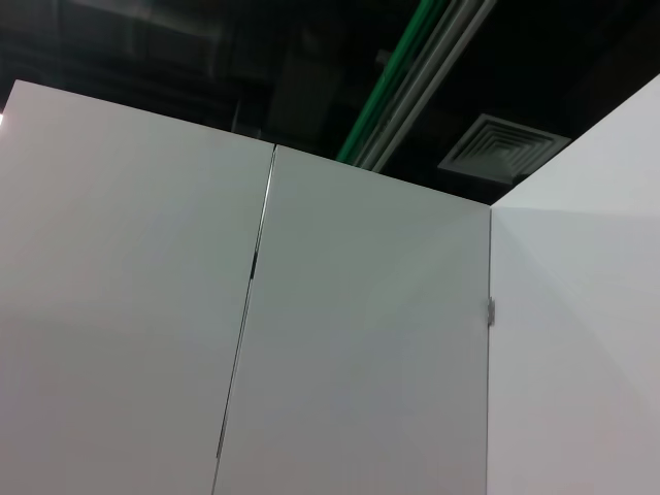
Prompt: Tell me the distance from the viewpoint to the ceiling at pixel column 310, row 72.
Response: About 317.6cm.

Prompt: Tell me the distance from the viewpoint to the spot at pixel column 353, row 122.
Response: About 351.8cm.

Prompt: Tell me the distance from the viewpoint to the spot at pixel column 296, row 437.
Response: About 85.3cm.

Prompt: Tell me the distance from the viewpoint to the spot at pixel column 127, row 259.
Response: About 86.8cm.

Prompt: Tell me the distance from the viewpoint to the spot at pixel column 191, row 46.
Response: About 310.5cm.

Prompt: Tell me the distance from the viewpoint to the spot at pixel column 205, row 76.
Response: About 331.0cm.

